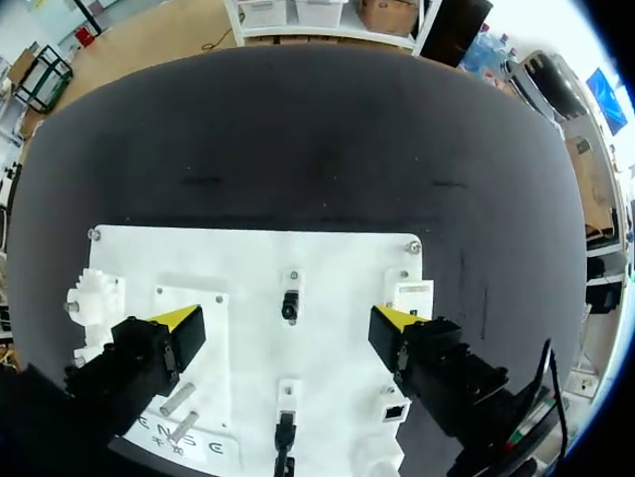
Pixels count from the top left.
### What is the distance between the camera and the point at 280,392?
5.5 in

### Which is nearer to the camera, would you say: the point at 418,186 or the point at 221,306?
The point at 221,306

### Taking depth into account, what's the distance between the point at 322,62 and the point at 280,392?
12.0 in

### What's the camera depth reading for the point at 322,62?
7.6 in

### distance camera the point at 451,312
6.6 in

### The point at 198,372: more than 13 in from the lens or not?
No

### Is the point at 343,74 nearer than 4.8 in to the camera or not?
No

